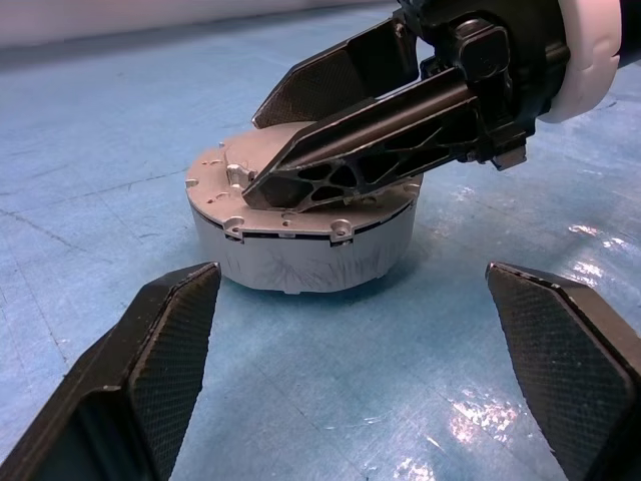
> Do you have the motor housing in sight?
yes
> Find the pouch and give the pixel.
not in the image
